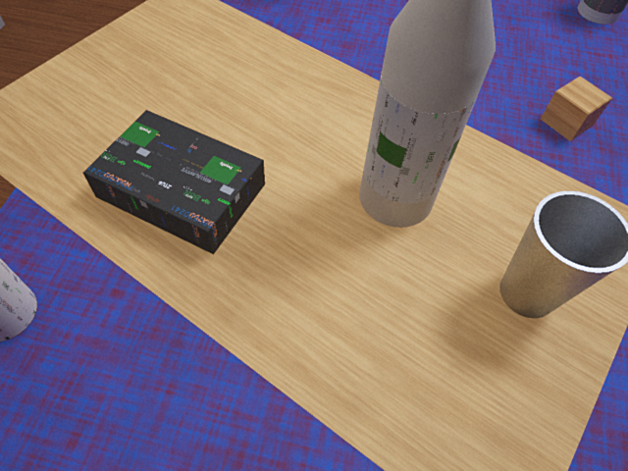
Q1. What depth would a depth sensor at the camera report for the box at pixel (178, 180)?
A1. about 46.6 cm

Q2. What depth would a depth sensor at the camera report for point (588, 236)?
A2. about 41.0 cm

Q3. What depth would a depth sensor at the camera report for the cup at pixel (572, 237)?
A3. about 42.2 cm

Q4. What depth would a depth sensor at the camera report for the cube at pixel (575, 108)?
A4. about 54.2 cm

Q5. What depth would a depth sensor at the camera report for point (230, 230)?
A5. about 48.1 cm

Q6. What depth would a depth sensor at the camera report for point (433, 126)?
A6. about 37.9 cm

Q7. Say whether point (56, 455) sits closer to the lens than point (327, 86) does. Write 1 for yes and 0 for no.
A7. 1

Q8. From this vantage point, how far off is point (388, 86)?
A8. about 37.7 cm

